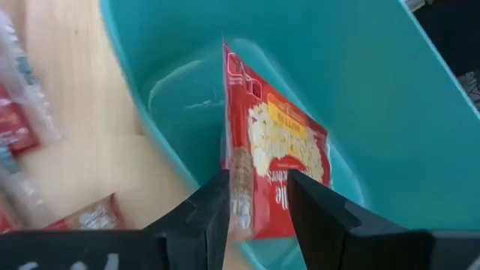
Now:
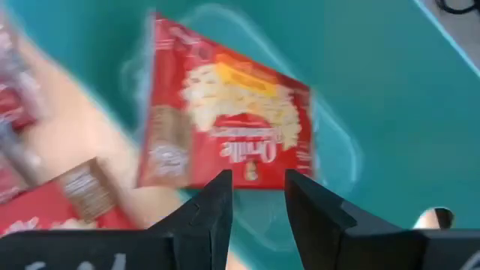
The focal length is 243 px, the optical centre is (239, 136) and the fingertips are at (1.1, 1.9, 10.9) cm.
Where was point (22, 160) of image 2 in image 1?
[19, 193]
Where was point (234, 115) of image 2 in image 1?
[281, 157]
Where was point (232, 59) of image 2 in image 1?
[276, 99]
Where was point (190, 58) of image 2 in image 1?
[249, 96]
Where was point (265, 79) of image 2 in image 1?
[298, 120]
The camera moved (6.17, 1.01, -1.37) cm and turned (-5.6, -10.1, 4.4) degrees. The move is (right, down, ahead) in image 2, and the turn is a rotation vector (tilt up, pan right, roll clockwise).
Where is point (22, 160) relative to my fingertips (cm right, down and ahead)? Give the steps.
Match in image 1: (19, 193)
Lens distortion: small
Corrected for the turn = (19, 193) rotated by (5.6, 10.1, -4.4) degrees = (93, 176)
Shift in x = 93 - 22 = 71 px
Pixels from centre = 93 - 239 = -146 px
Depth = (focal length · move right - pixels from centre · move ahead) / shift = (243 · 6.17 - (-146) · (-1.37)) / 71 = (1499.31 - 200.02) / 71 = 1299.29 / 71 = 18.3 cm
Right of the camera ≈ -16.5 cm
Down from the camera ≈ 1.8 cm
Offset = (right, down, depth) - fingertips = (-16.5, 1.8, 18.3) - (1.1, 1.9, 10.9) = (-17.6, -0.1, 7.4) cm
Between the fingers? no
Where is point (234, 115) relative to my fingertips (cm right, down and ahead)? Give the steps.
Match in image 1: (281, 157)
Lens distortion: small
Corrected for the turn = (281, 157) rotated by (5.6, 10.1, -4.4) degrees = (327, 128)
Shift in x = 327 - 234 = 93 px
Pixels from centre = 327 - 239 = 88 px
Depth = (focal length · move right - pixels from centre · move ahead) / shift = (243 · 6.17 - 88 · (-1.37)) / 93 = (1499.31 - (-120.56)) / 93 = 1619.87 / 93 = 17.4 cm
Right of the camera = (x - centre x) · depth / focal length = (234 - 239) · 17.4 / 243 = -0.4 cm
Down from the camera = (y - centre y) · depth / focal length = (115 - 136) · 17.4 / 243 = -1.5 cm
Offset = (right, down, depth) - fingertips = (-0.4, -1.5, 17.4) - (1.1, 1.9, 10.9) = (-1.5, -3.4, 6.5) cm
Between the fingers? no
